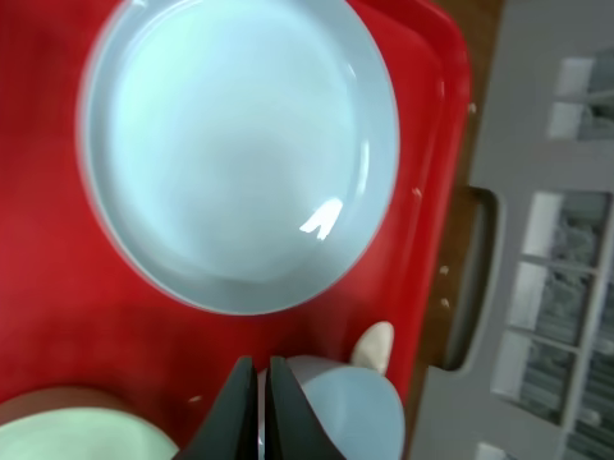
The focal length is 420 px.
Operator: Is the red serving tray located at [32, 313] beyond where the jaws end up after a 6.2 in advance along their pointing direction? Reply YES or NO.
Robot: NO
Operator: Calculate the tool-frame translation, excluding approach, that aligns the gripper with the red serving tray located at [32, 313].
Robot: left: 4.3 in, then down: 1.9 in
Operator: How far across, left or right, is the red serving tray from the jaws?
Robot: left: 4.3 in
